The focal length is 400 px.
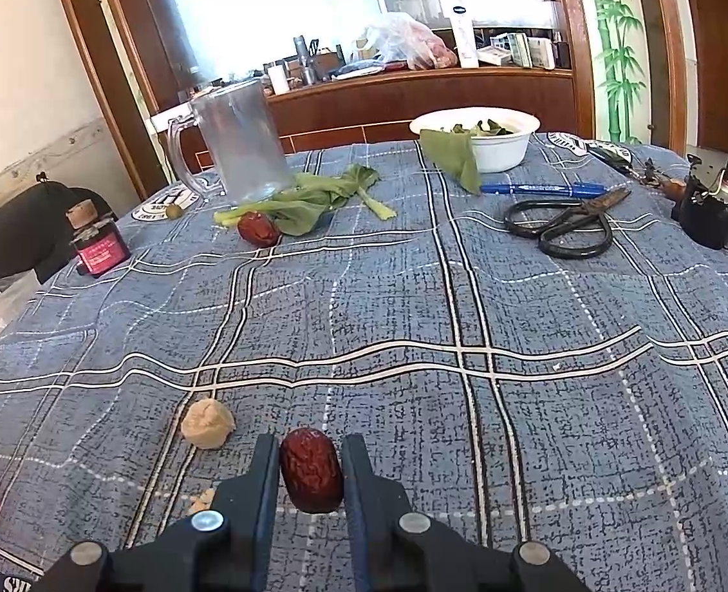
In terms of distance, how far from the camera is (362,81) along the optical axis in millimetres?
812

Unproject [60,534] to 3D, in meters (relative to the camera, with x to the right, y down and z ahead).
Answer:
(-0.154, 0.119, 0.130)

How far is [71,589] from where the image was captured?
0.135ft

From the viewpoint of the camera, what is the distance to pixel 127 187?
4.752 feet

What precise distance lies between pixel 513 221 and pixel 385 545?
291 mm

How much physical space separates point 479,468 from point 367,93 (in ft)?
2.826

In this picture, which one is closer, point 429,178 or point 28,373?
point 28,373

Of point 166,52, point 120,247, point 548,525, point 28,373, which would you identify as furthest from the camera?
point 166,52

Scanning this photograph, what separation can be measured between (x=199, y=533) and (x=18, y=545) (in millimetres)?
188

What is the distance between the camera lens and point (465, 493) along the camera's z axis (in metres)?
0.140

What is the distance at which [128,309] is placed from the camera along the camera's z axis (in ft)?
0.990

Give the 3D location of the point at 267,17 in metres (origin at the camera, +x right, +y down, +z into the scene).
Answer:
(-0.252, -0.870, 0.976)

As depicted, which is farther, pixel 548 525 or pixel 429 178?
pixel 429 178

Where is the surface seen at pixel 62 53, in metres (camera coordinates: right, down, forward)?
(-1.167, -1.082, 1.054)

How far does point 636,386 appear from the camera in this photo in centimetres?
16.1

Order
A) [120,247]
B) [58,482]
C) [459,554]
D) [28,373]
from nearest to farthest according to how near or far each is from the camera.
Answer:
[459,554] < [58,482] < [28,373] < [120,247]

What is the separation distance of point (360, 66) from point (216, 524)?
1.081 m

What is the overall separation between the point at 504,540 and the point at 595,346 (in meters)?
0.118

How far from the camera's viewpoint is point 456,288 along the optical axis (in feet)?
0.752

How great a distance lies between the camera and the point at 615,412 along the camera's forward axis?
6.09 inches

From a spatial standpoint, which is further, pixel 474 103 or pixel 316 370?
pixel 474 103

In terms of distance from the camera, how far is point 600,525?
4.50 inches

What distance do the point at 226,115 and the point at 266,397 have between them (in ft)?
1.004
